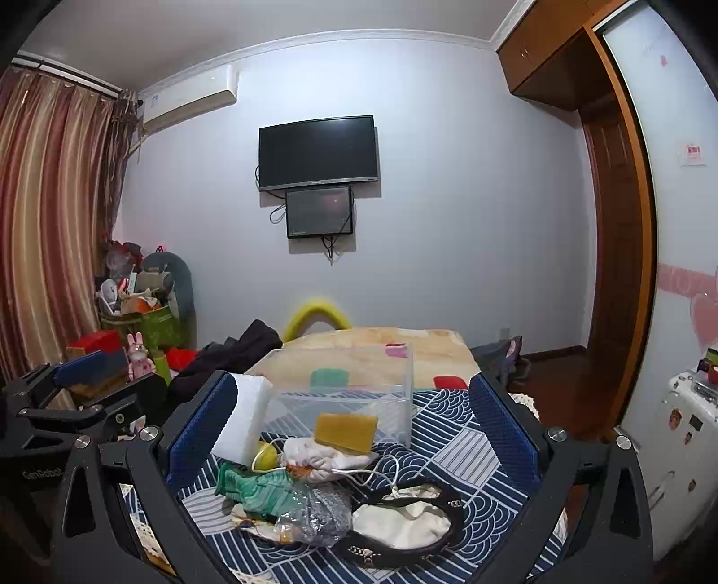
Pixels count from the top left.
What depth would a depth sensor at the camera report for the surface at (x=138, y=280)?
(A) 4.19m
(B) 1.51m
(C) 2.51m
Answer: B
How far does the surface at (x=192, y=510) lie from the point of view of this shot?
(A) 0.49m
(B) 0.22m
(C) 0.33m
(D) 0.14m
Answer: B
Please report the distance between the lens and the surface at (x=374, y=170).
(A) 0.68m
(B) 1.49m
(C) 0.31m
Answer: B
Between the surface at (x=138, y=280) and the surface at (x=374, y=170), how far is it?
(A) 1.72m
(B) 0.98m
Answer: A
